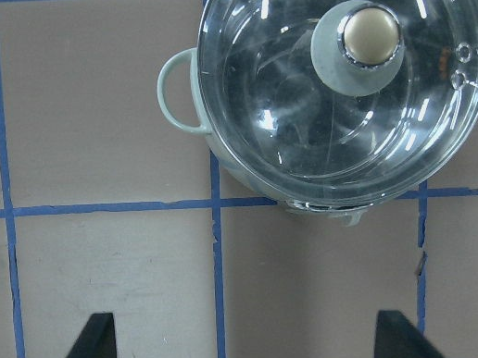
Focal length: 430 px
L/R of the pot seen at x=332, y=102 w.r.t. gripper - right
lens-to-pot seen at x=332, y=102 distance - 43.7 cm
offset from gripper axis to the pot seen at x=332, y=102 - right 10.2 cm, then up 9.6 cm
